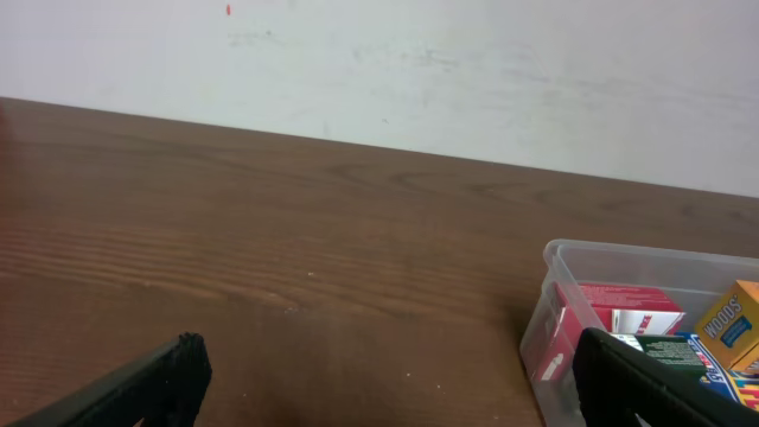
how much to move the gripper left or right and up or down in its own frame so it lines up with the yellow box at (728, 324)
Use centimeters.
Right by 25.8 cm, down by 12.6 cm
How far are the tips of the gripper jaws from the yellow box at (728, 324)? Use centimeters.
About 32.4 cm
